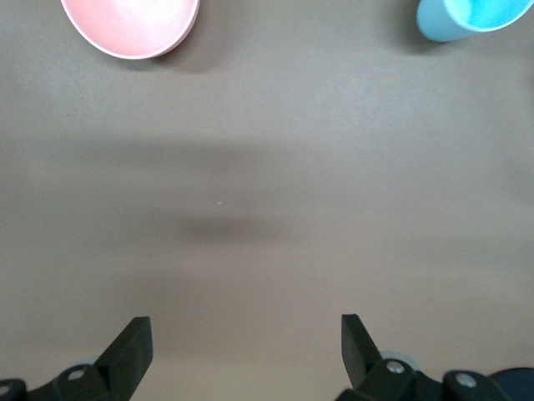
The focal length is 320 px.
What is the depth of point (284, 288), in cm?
41.8
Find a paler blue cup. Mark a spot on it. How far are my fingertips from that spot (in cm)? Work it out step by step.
Where the fingertips would meet: at (247, 319), depth ~ 16.4 cm
Paler blue cup: at (444, 20), depth ~ 28.1 cm
Forward = object depth - fingertip depth = 28.1 - 16.4 = 11.7 cm
Right of the fingertips ~ 16.5 cm
Down from the fingertips ~ -21.9 cm
Distance = sqrt(forward**2 + right**2 + down**2) = sqrt(11.7**2 + 16.5**2 + (-21.9)**2) = 29.8 cm
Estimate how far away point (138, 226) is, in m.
0.409
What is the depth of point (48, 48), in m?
0.363
